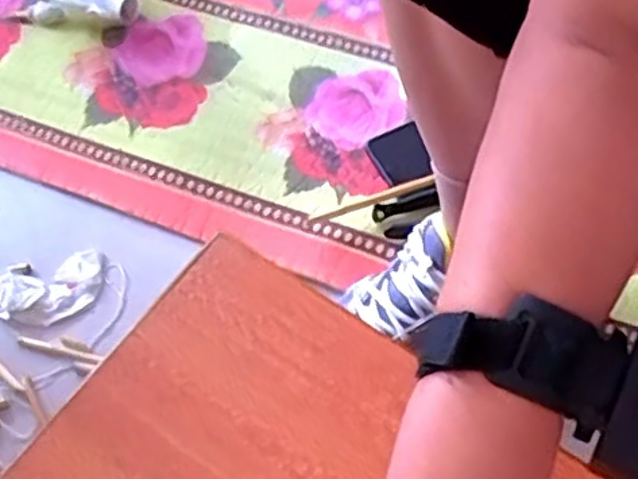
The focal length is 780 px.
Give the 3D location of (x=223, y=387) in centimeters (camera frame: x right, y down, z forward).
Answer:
(-5.3, 8.1, 42.1)

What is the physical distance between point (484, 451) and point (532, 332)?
1.84 inches

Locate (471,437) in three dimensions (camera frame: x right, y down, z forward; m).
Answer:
(0.056, 0.073, 0.286)

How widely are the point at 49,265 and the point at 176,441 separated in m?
0.37

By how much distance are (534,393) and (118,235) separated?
0.53m

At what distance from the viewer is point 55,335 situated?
0.69 meters

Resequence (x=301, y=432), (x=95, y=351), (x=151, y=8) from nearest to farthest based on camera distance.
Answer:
(x=301, y=432), (x=95, y=351), (x=151, y=8)

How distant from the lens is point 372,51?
0.83m

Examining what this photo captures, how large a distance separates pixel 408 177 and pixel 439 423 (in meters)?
0.47

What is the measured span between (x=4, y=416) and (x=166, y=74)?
0.39 meters

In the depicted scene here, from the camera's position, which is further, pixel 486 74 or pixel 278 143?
pixel 278 143

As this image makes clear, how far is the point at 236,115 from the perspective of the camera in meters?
0.81

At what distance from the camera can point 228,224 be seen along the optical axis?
0.73m

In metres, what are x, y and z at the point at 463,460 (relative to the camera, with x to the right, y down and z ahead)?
(0.053, 0.081, 0.285)

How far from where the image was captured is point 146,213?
2.438 ft

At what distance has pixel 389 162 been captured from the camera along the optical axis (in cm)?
75.0

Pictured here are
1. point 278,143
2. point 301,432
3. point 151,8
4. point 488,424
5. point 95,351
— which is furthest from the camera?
point 151,8

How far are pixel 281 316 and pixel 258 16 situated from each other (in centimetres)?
50.2

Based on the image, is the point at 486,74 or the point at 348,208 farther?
the point at 348,208

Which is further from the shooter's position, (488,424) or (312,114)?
(312,114)

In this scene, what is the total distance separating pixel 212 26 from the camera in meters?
0.85

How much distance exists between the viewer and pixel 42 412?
2.164ft

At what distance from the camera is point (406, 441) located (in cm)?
30.7
